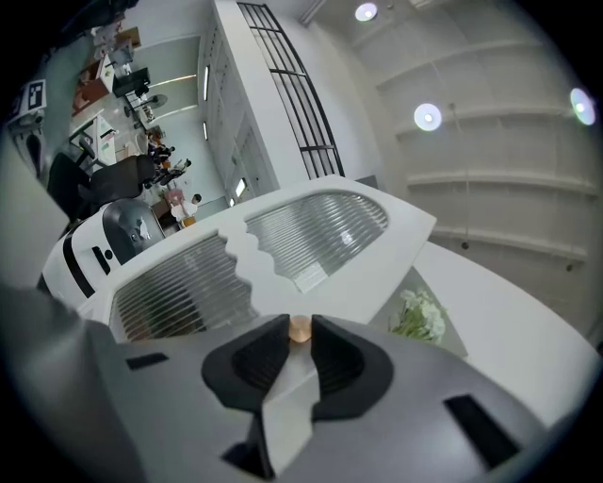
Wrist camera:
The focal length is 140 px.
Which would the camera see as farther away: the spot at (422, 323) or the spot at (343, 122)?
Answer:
spot at (343, 122)
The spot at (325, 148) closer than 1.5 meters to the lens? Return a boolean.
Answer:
false
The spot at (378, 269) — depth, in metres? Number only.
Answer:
0.16
